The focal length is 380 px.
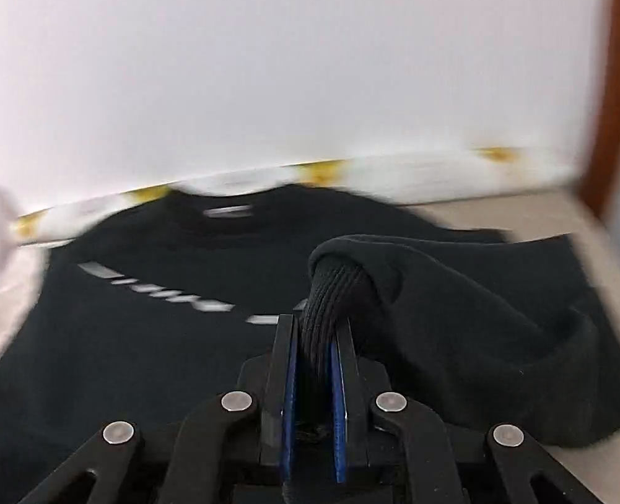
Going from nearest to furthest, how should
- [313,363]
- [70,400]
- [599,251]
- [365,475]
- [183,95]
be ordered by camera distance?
[365,475], [313,363], [70,400], [599,251], [183,95]

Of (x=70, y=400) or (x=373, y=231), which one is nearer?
(x=70, y=400)

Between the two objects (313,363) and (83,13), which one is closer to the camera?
(313,363)

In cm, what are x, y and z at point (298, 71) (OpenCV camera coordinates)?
(-1.5, -23.1, 45.3)

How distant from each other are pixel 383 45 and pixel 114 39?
0.35 meters

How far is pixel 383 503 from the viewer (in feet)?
0.75

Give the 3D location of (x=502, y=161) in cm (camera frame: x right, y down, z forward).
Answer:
(27.6, -12.5, 48.8)

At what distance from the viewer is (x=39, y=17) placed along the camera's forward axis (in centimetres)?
35.5

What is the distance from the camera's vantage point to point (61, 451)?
0.891 ft

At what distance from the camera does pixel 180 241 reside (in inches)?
18.32

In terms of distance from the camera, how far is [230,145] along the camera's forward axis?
20.33 inches

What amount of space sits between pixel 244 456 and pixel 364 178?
46.8 cm

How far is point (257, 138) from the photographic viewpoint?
1.679 feet

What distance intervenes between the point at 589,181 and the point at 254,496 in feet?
2.12

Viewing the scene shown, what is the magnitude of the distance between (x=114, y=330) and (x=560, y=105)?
0.68 metres

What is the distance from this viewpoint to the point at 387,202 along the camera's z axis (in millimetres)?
504

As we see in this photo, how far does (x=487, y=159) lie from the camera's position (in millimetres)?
492
